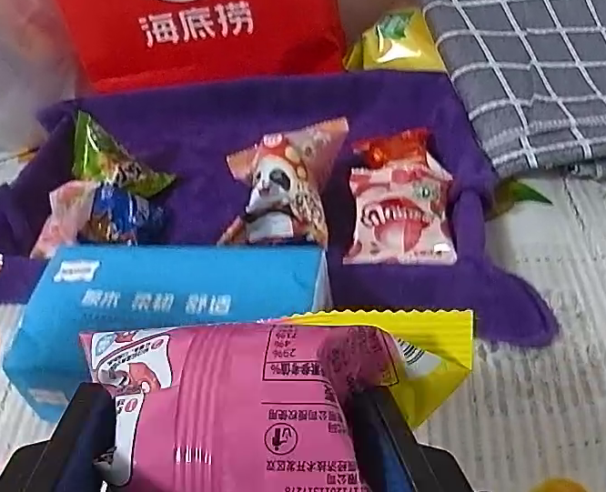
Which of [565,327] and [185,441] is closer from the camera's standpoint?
[185,441]

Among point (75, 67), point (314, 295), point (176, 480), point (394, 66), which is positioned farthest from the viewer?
point (75, 67)

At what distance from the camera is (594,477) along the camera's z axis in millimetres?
227

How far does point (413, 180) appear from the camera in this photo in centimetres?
34.5

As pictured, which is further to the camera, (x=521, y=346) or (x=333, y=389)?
(x=521, y=346)

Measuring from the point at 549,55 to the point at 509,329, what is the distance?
0.246 m

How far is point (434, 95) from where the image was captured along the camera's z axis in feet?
1.339

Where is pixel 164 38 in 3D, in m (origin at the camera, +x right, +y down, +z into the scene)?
(-0.112, -0.174, 0.436)

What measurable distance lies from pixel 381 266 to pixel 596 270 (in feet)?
0.465

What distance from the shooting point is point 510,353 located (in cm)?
28.3

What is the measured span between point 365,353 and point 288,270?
147 millimetres

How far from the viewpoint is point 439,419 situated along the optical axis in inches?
10.39

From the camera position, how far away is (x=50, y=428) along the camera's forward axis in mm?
281

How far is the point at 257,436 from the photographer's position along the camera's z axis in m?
0.093

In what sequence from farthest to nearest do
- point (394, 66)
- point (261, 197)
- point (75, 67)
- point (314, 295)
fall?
point (75, 67)
point (394, 66)
point (261, 197)
point (314, 295)

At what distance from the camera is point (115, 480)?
0.310ft

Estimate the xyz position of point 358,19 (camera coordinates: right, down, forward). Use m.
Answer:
(0.060, -0.225, 0.528)

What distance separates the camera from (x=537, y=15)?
0.423 m

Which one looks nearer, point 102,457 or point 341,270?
point 102,457

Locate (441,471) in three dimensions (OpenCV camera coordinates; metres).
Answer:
(0.024, 0.038, 0.088)

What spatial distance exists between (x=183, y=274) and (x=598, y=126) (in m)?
0.302

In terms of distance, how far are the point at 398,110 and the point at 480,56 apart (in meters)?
0.079

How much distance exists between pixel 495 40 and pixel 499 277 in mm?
227
